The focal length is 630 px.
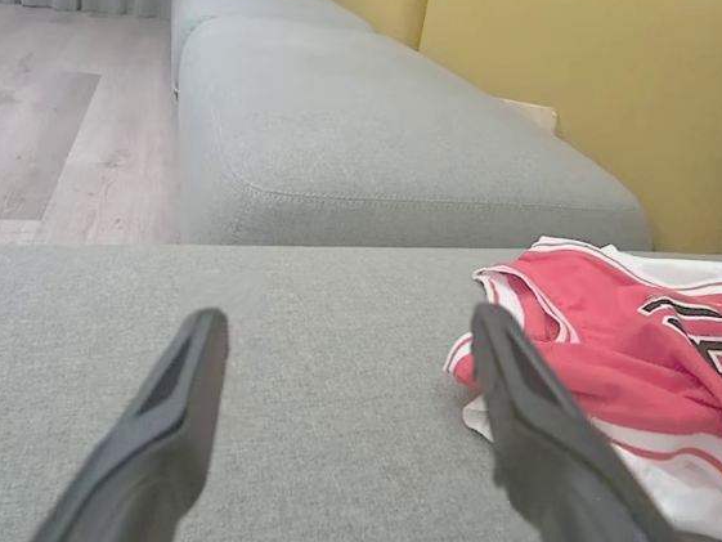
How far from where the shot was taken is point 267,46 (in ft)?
3.80

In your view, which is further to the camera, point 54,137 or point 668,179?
point 54,137

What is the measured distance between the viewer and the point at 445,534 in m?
0.24

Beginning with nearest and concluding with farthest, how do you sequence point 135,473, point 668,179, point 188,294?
point 135,473
point 188,294
point 668,179

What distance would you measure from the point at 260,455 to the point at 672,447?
0.17 m

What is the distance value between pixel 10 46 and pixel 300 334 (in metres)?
2.62

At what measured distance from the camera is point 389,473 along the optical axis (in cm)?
26.6

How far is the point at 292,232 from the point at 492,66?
0.82 metres

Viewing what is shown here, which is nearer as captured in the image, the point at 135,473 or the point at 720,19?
the point at 135,473

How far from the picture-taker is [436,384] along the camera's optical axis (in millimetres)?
321

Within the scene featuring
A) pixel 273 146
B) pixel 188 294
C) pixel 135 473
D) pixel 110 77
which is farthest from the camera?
pixel 110 77

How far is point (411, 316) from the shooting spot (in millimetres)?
380

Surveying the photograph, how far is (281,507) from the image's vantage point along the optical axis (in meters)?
0.24

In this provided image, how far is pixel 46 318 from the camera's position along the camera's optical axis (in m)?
0.33

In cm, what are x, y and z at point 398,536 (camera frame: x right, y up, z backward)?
(1.4, -10.1, -24.0)

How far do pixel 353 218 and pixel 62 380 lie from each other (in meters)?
0.42

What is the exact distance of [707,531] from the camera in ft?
0.85

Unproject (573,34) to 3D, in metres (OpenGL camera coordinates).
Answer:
(0.351, 0.393, -1.045)

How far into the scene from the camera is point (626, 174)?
90.7 centimetres

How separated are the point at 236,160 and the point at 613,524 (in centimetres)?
67.9

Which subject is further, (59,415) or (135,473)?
(59,415)

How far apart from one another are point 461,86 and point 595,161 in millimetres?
303

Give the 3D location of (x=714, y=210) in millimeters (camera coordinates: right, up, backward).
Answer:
(435, 75, -779)
